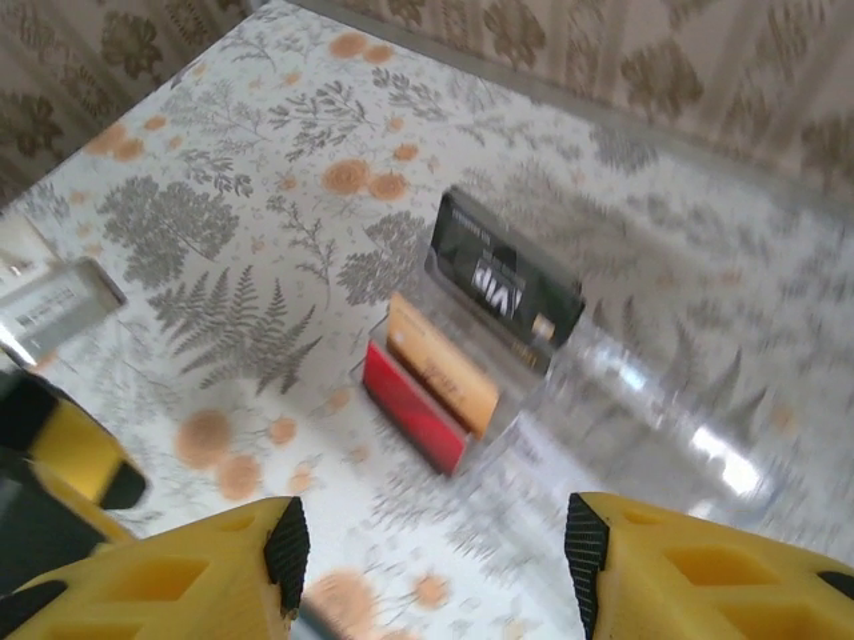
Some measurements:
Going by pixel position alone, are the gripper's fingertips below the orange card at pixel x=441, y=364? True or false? True.
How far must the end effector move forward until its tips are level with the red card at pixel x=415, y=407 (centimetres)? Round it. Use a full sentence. The axial distance from the jaws to the red card at pixel x=415, y=407 is 18 cm.
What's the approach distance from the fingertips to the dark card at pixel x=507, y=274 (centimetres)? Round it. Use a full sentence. Projected onto the approach axis, the distance from the fingertips to the dark card at pixel x=507, y=274 comes to 17 cm.
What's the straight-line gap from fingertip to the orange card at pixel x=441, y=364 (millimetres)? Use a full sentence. Distance from the claw tips to the orange card at pixel x=441, y=364 is estimated at 193 mm.
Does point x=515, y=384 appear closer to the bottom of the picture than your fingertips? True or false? False.
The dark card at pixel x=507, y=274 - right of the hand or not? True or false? True
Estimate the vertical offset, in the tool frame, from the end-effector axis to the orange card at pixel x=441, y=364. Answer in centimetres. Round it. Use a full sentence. The up/down offset of the orange card at pixel x=441, y=364 from the tool axis, in the tool frame, is 7 cm down.
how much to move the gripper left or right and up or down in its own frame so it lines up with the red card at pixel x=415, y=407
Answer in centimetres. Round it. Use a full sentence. The sideways and vertical offset from the gripper's axis to the red card at pixel x=415, y=407 is 1 cm left and 10 cm down.
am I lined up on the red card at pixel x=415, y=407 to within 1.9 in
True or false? False
